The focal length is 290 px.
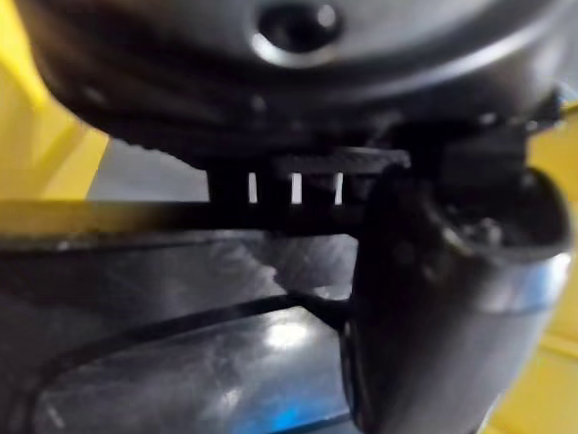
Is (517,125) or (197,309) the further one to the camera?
(197,309)

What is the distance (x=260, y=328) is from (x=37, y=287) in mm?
55

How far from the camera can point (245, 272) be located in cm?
8.0

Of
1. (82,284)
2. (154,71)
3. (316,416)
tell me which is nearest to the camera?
(154,71)

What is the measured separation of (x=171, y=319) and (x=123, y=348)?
0.01 m

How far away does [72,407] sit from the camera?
0.254 ft

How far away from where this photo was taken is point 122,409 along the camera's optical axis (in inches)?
3.26

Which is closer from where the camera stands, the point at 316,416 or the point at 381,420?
the point at 381,420

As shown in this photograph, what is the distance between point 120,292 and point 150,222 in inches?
0.71

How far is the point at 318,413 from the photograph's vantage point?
0.10 metres

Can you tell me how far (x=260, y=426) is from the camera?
3.75 inches

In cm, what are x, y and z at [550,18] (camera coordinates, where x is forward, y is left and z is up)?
(3.8, -3.4, 2.6)

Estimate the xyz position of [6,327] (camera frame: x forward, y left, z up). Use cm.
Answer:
(6.7, 6.5, -2.5)

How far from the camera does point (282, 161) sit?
2.78 inches

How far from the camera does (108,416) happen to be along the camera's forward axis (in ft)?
0.27

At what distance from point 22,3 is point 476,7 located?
62 mm

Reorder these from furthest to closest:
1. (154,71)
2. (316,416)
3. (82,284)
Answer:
1. (316,416)
2. (82,284)
3. (154,71)

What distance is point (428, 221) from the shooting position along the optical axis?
0.05m

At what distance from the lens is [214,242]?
2.97 inches

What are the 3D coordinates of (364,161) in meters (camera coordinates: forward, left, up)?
(0.067, -0.017, 0.012)

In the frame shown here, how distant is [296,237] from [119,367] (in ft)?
0.19

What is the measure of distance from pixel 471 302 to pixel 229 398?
0.260ft
